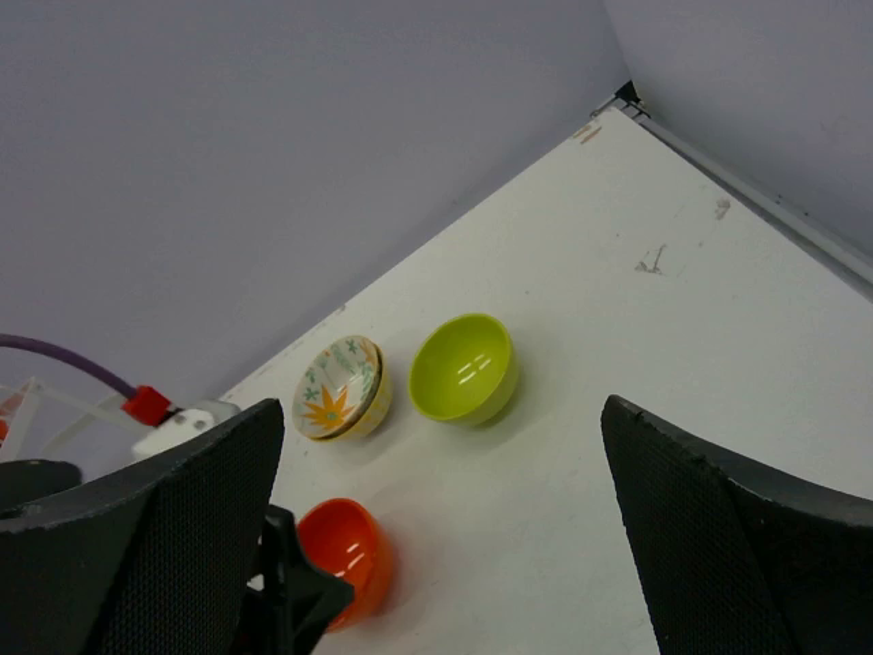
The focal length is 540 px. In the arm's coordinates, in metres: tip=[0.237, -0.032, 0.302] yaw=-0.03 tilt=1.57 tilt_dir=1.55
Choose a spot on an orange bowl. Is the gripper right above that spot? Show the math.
Orange bowl: pixel (344, 539)
Spot straight below the gripper: (704, 606)
Offset right in the picture ~ -0.287 m
Offset up in the picture ~ 0.085 m
Picture right, in the arm's axes = (cos(yaw), sin(yaw)) = (cos(-0.03), sin(-0.03)) = (1.000, -0.030)
Picture up, in the arm's axes = (-sin(yaw), cos(yaw)) = (0.030, 1.000)
Move = offset right * picture right + offset up * picture up = -0.287 * (1.000, -0.030) + 0.085 * (0.030, 1.000) = (-0.284, 0.094) m
New position = tip + move = (0.237, -0.032) + (-0.284, 0.094) = (-0.047, 0.062) m
Length of the move = sqrt((-0.284)**2 + 0.094**2) = 0.299 m
Lined up (within 0.02 m)? 0.299 >= 0.02, so no
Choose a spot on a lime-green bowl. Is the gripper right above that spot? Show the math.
Lime-green bowl: pixel (465, 367)
Spot straight below the gripper: (704, 606)
Offset right in the picture ~ -0.154 m
Offset up in the picture ~ 0.230 m
Picture right, in the arm's axes = (cos(yaw), sin(yaw)) = (cos(-0.03), sin(-0.03)) = (1.000, -0.030)
Picture up, in the arm's axes = (-sin(yaw), cos(yaw)) = (0.030, 1.000)
Move = offset right * picture right + offset up * picture up = -0.154 * (1.000, -0.030) + 0.230 * (0.030, 1.000) = (-0.147, 0.235) m
New position = tip + move = (0.237, -0.032) + (-0.147, 0.235) = (0.090, 0.203) m
Length of the move = sqrt((-0.147)**2 + 0.235**2) = 0.277 m
Lined up (within 0.02 m)? 0.277 >= 0.02, so no
